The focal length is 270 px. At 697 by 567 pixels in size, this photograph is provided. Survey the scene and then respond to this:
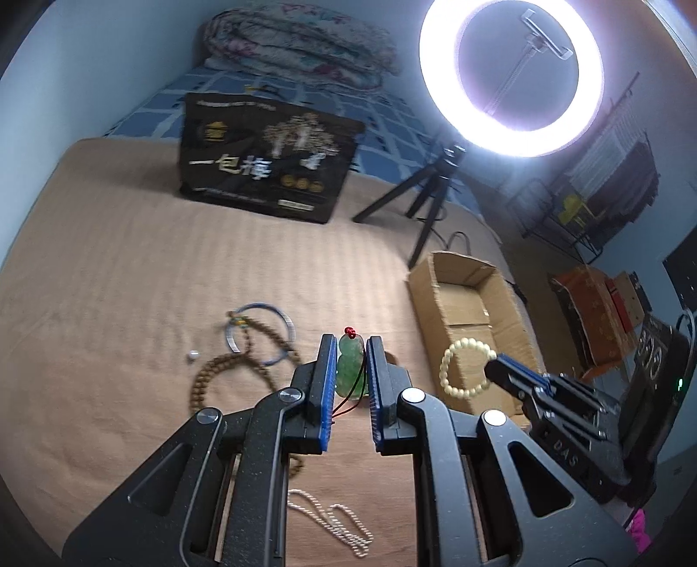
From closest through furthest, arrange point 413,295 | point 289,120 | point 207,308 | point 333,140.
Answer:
1. point 207,308
2. point 289,120
3. point 333,140
4. point 413,295

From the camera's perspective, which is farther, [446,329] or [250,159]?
[250,159]

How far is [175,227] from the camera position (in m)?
0.292

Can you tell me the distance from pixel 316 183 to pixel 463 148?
0.690 feet

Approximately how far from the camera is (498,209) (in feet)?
5.626

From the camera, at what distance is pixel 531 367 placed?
0.328 meters

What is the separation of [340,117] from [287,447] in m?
0.331

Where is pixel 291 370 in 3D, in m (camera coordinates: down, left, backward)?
(0.098, 0.060, -0.261)

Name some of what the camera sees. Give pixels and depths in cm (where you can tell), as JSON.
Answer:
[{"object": "tan blanket", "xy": [131, 262], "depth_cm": 24.1}, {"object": "black printed bag", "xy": [266, 157], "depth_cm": 31.8}, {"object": "green gourd-shaped pendant", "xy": [350, 367], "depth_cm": 11.9}, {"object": "tripod", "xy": [431, 192]}, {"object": "open cardboard box", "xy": [462, 305], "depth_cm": 40.9}, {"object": "white chain necklace", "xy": [340, 528]}]

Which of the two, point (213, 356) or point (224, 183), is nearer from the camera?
point (213, 356)

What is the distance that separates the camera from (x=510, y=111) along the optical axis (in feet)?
0.822

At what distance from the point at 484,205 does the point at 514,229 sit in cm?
29.5

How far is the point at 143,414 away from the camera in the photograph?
0.169 meters

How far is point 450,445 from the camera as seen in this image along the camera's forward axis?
5.3 centimetres

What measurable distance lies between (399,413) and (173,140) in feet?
1.835

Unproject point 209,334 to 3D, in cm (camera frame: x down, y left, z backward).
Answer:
(6.1, 14.3, -24.5)

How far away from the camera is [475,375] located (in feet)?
1.110

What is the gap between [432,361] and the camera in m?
0.318
